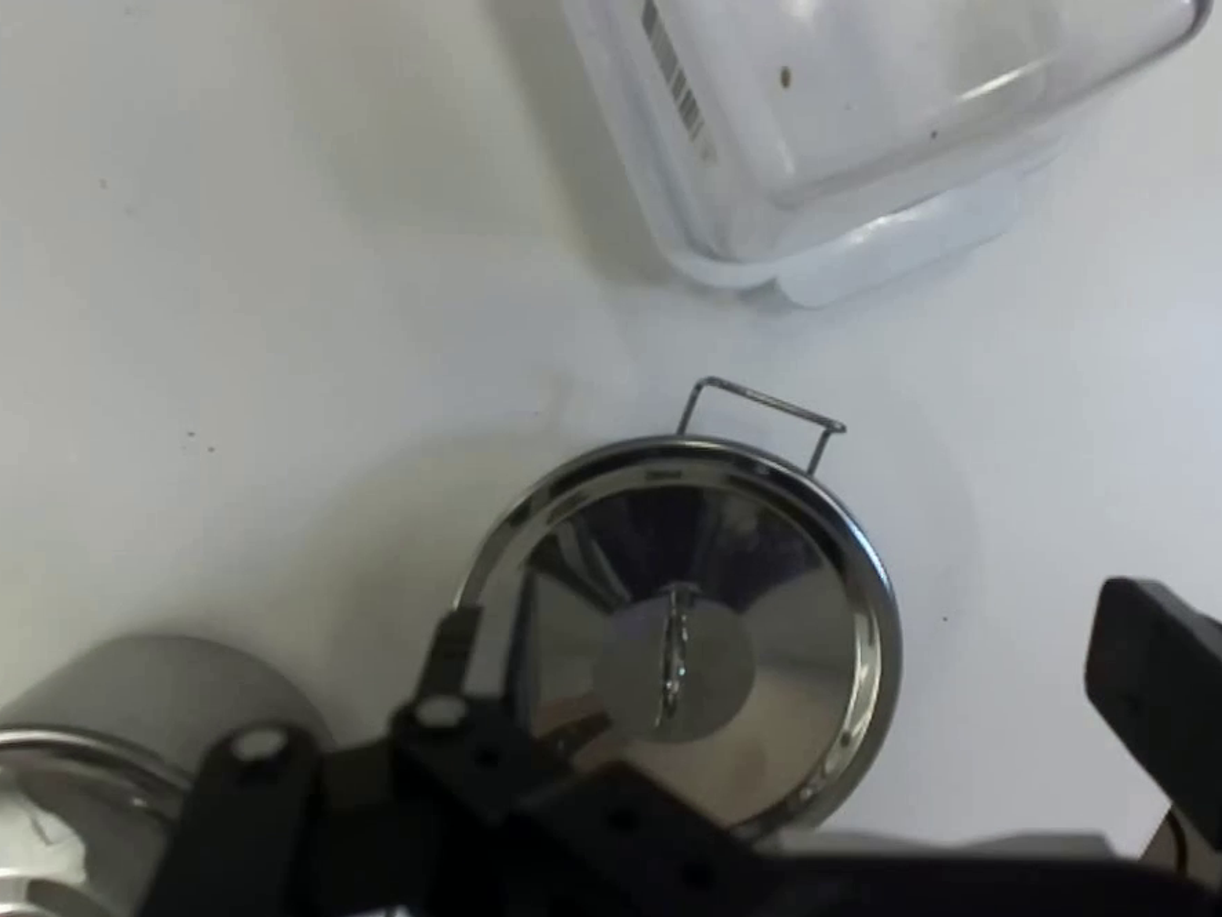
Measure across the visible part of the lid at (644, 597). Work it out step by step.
True size ~ 9.3 cm
Opposite edges: (491, 534), (892, 701)
Apparent size = sqrt((892 - 491)**2 + (701 - 534)**2) = 434 px
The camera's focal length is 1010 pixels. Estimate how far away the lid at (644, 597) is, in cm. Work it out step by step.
Distance from the camera = focal length * true size / apparent size = 1010 * 9.3 / 434 = 21.6 cm
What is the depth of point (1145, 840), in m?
0.269
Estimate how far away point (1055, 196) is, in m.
0.243
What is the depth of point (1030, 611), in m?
0.259
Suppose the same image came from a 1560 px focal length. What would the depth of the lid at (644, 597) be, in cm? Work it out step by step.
Distance from the camera = focal length * true size / apparent size = 1560 * 9.3 / 434 = 33.4 cm
